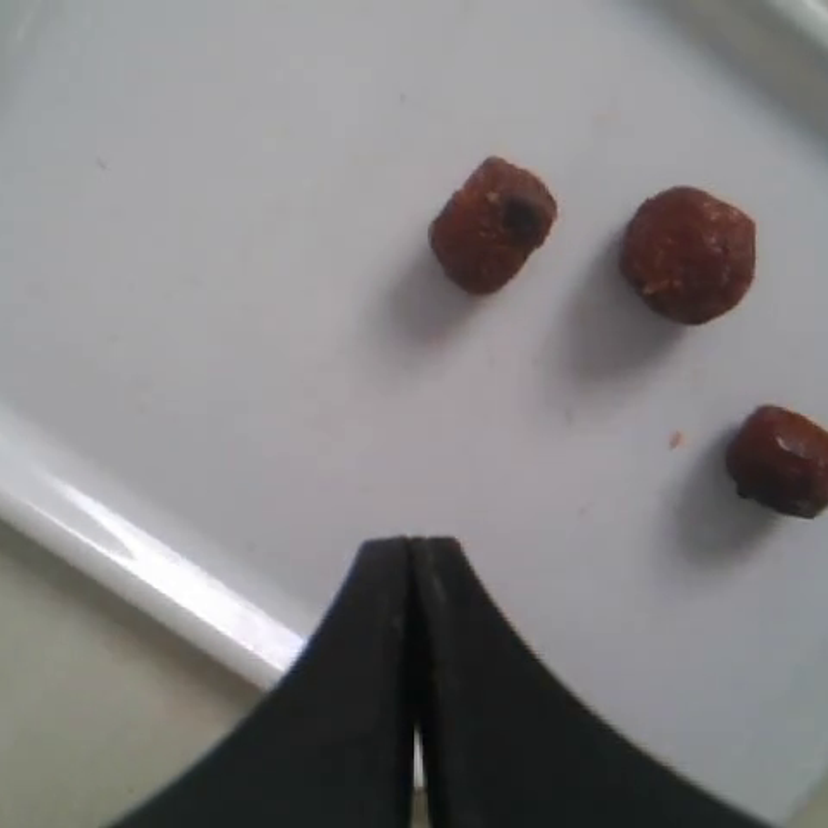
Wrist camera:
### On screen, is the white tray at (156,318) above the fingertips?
yes

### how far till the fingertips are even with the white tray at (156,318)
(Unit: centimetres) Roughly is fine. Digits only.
9

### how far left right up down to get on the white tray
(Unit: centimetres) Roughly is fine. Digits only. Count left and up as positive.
(6, 2)

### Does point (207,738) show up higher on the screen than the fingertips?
no

